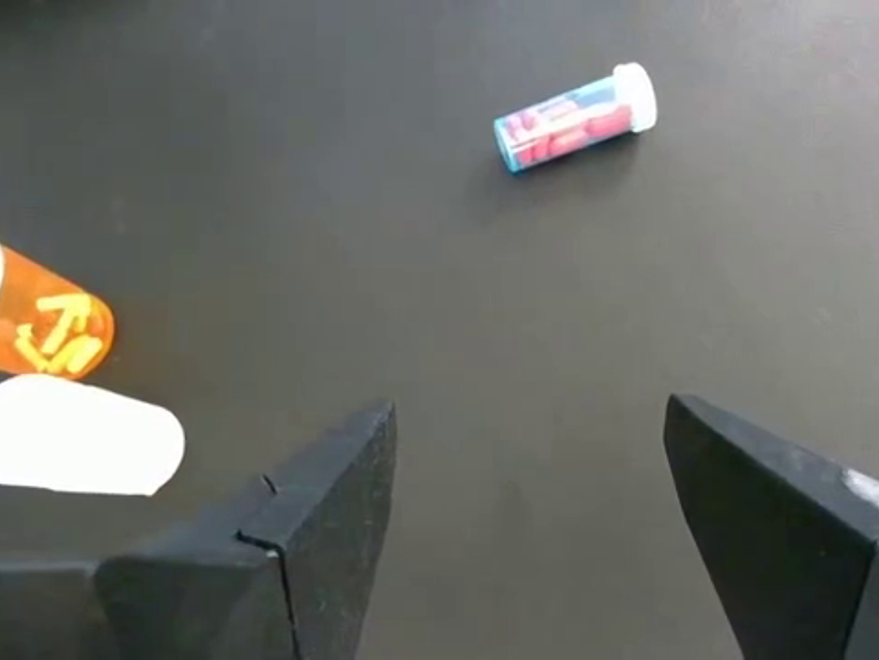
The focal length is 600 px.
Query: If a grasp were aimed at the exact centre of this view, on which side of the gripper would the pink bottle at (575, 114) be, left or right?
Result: right
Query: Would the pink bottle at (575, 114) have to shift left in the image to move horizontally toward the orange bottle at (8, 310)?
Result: yes
